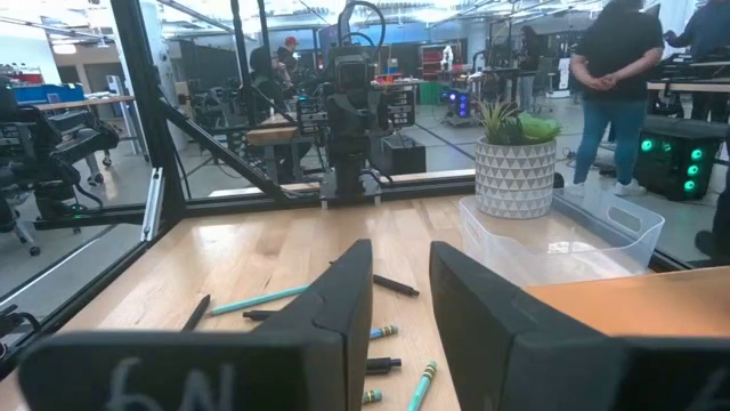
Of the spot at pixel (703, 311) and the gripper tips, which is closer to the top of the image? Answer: The gripper tips.
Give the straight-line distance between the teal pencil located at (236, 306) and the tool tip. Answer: ~37.6cm.
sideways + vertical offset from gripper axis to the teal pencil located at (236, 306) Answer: Left: 16.1cm, down: 21.0cm.
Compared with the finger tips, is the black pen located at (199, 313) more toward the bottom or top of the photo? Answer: Bottom.
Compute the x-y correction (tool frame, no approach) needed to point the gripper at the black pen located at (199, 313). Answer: Left: 20.1cm, down: 21.2cm.
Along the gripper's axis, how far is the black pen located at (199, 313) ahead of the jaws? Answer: ~25.5cm.
